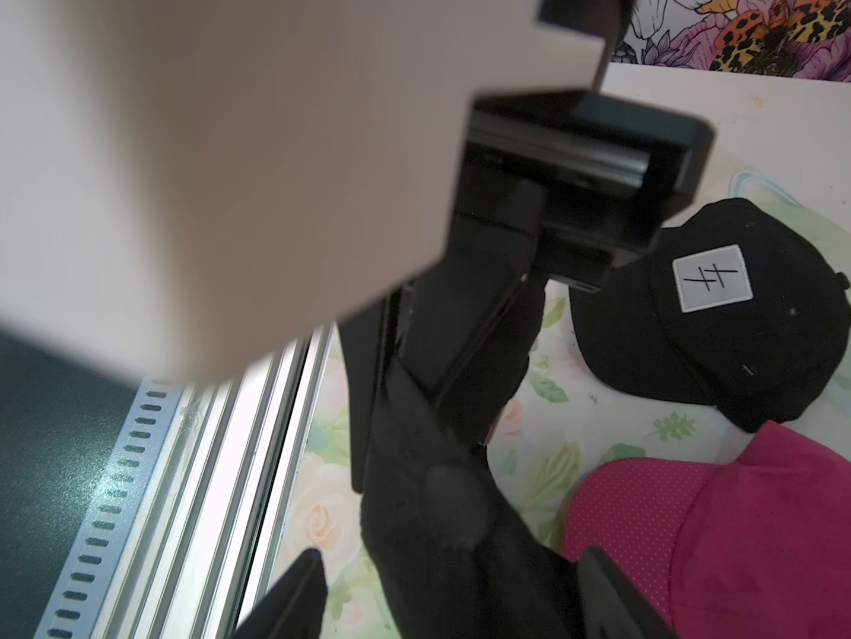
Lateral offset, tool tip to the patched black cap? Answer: Something like 21.5 centimetres to the right.
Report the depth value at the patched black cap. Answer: 31.7 centimetres or so.
